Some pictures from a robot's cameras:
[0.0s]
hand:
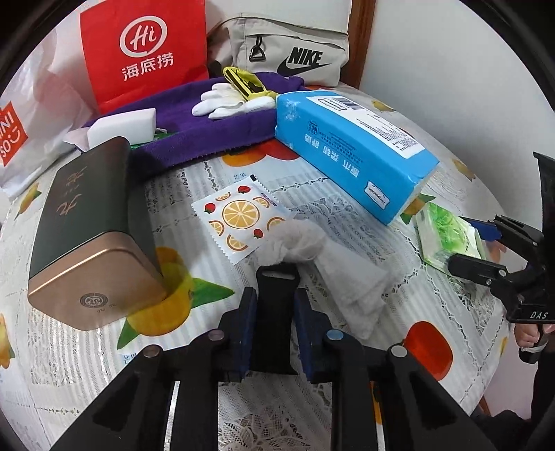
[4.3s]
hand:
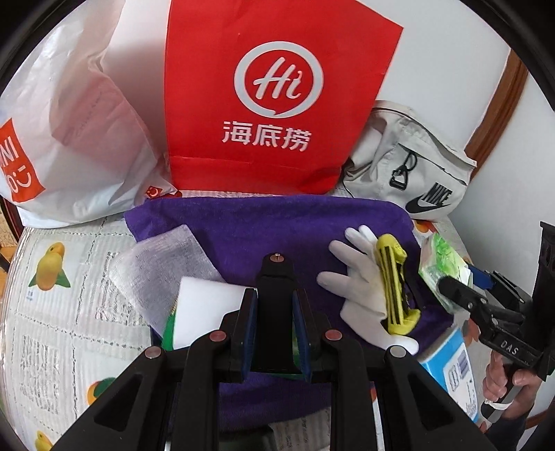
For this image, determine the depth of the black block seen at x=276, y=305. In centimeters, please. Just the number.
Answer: 11.9
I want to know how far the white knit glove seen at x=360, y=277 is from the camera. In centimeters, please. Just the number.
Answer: 21.2
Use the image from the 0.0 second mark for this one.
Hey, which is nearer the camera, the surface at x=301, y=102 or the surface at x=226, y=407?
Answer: surface at x=226, y=407
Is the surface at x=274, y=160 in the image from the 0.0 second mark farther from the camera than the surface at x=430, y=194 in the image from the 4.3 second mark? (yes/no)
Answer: No.
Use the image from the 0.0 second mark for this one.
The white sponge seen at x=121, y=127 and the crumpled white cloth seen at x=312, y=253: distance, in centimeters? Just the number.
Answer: 23.1
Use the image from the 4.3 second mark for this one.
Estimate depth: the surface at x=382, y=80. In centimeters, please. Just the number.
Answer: 16.2
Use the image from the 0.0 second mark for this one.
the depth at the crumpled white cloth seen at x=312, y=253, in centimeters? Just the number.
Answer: 12.9
